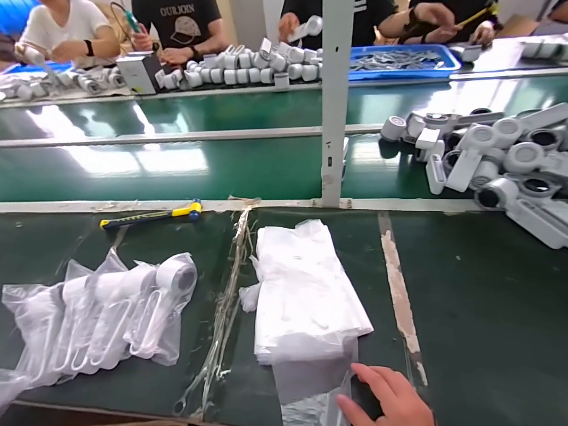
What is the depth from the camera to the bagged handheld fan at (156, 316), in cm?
46.5
